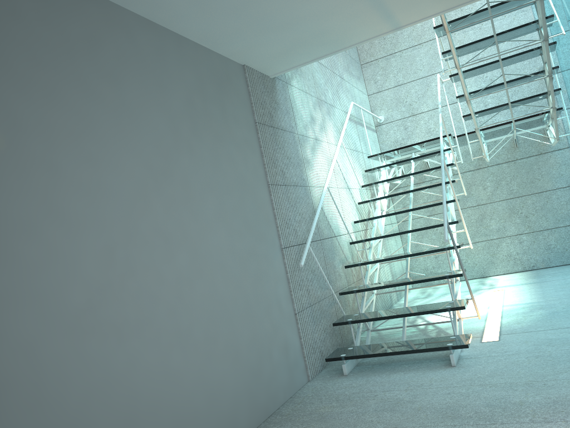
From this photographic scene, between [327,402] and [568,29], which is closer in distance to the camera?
[327,402]

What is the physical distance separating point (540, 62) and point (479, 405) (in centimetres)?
447

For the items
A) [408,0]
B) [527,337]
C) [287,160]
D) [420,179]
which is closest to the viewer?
[408,0]

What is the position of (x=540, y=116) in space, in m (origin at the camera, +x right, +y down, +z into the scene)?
(2.39, -0.76, 4.63)

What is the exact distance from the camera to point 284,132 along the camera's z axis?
3.47 meters

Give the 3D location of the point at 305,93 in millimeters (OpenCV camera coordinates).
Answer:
(168, -855, 4080)

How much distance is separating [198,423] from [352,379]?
43.0 inches

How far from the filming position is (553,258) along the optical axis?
17.4 ft

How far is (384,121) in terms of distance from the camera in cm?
606

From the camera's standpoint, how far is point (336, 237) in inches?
155

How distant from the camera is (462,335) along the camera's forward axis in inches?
111

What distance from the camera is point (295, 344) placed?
9.59 ft

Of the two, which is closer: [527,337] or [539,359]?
[539,359]

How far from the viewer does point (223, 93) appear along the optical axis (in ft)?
9.31

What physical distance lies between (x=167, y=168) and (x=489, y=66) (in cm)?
311

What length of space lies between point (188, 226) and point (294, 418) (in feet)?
3.49

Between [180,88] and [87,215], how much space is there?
0.95 metres

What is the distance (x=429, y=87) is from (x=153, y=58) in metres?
4.28

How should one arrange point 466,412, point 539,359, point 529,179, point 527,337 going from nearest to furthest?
point 466,412, point 539,359, point 527,337, point 529,179

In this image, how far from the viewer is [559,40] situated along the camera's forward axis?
4.12 m

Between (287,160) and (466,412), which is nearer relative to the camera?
(466,412)

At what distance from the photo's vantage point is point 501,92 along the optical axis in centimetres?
551

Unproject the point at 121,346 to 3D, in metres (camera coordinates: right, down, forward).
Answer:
(-0.58, 0.53, 1.74)
